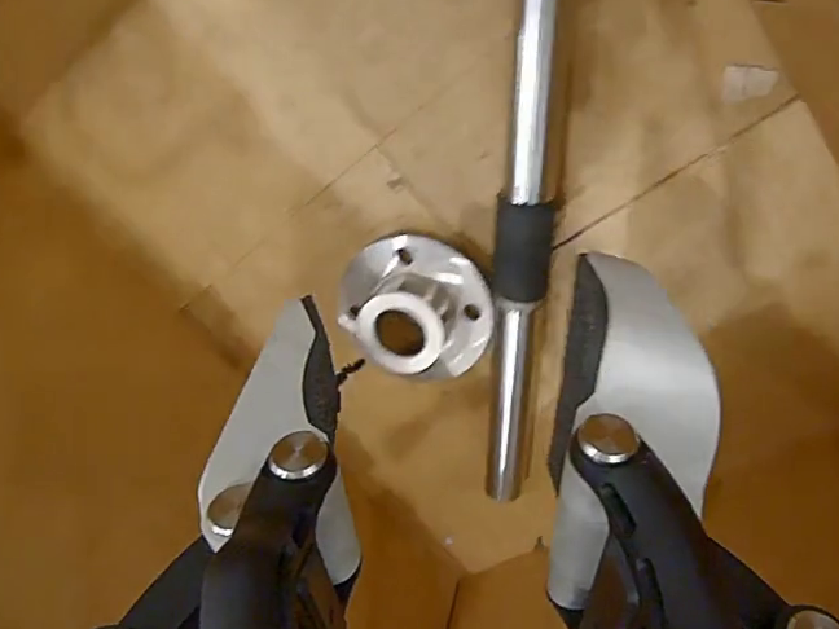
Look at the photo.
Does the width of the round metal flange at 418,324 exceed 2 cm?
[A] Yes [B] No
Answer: A
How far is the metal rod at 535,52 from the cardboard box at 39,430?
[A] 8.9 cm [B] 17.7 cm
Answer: B
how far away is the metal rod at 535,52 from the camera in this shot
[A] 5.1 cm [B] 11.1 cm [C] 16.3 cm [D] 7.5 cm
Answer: C
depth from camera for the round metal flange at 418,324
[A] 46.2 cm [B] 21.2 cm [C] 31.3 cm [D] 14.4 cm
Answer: B
